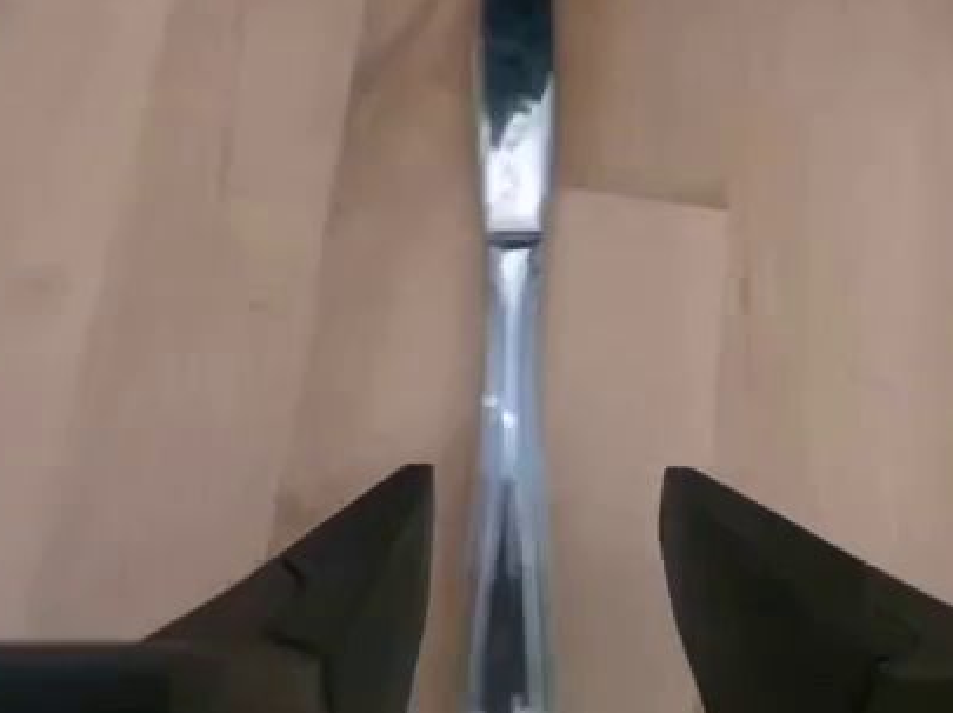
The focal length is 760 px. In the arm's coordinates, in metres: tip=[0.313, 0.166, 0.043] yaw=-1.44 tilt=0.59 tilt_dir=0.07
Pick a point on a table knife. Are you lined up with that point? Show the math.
Table knife: pixel (509, 387)
Going straight down, the gripper lands at: (527, 512)
Offset right in the image ≈ -0.004 m
Offset up in the image ≈ 0.027 m
Image right, in the arm's axes = (cos(yaw), sin(yaw)) = (cos(-1.44), sin(-1.44)) = (0.130, -0.991)
Image up, in the arm's axes = (-sin(yaw), cos(yaw)) = (0.991, 0.130)
Move = offset right × image right + offset up × image up = -0.004 × (0.130, -0.991) + 0.027 × (0.991, 0.130) = (0.026, 0.007) m
New position = tip + move = (0.313, 0.166) + (0.026, 0.007) = (0.339, 0.173) m
Distance to move = √(0.026² + 0.007²) = 0.027 m
Lined up (within 0.02 m)? 0.027 ≥ 0.02, so no
